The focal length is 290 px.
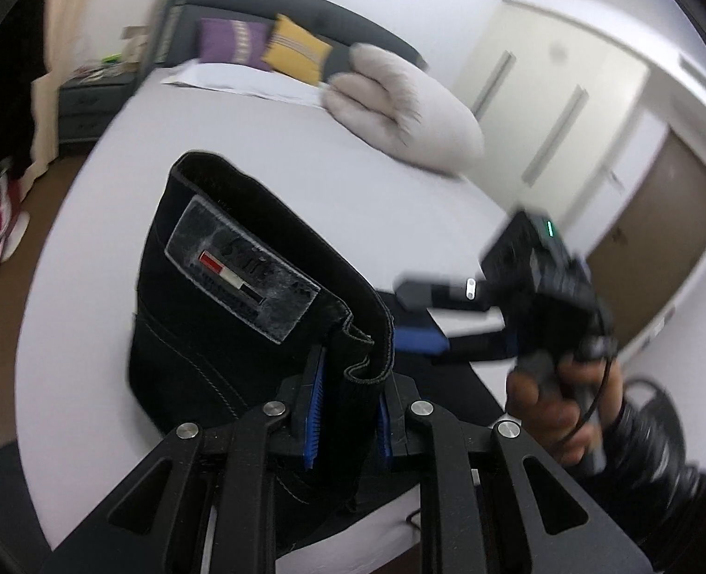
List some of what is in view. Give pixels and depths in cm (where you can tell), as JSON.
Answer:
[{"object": "pants", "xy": [244, 315]}, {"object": "bed", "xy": [272, 166], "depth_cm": 71.7}]

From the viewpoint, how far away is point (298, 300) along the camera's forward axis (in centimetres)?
12.2

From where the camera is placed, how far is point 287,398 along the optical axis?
86 mm

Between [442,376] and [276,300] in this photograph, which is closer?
[276,300]

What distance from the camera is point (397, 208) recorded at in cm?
86.2

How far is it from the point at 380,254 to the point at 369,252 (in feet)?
0.090

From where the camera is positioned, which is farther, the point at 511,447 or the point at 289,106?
the point at 289,106

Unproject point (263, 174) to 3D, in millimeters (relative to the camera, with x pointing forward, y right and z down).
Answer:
(664, -225, -282)

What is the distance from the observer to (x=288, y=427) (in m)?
0.074

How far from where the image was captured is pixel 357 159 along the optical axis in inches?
41.17

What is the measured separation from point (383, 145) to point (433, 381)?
1.082 m

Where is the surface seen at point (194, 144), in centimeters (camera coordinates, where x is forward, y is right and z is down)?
(64.2, -43.6, -39.2)

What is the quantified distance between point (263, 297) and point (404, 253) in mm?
590

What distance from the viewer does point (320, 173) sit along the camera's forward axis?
803 mm

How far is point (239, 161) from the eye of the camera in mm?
665

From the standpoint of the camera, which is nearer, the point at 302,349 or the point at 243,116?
the point at 302,349

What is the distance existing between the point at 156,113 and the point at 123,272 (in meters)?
0.792

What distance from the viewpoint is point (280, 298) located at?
12.1 centimetres
